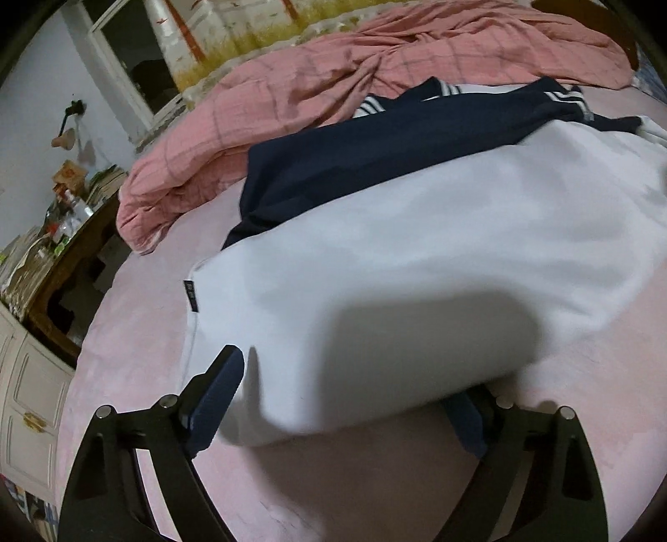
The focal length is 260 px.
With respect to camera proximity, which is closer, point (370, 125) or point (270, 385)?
point (270, 385)

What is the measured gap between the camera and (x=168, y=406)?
0.066 meters

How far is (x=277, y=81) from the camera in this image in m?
0.374

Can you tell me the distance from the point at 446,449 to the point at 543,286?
7.9cm

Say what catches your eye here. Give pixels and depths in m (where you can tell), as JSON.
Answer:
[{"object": "white garment", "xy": [417, 250], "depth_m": 0.128}, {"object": "cluttered wooden desk", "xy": [71, 259]}, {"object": "white cabinet", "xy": [29, 396]}, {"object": "pink bed sheet", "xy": [138, 334], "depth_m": 0.242}, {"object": "crumpled pink checked blanket", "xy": [334, 84], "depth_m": 0.404}]

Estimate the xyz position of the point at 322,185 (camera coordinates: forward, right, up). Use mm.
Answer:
(220, -8, 84)

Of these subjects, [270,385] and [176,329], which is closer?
[270,385]

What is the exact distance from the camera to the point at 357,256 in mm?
139

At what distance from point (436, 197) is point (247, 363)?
0.145 meters

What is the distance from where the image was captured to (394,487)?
74mm

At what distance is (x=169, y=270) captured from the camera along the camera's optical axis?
320mm

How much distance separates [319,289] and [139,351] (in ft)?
0.771

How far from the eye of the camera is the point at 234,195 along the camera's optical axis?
0.402 metres

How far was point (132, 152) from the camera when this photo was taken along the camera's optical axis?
91.3 centimetres

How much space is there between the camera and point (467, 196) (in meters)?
0.134

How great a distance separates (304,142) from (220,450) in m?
0.311

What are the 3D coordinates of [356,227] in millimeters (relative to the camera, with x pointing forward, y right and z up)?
(154, 15, 32)
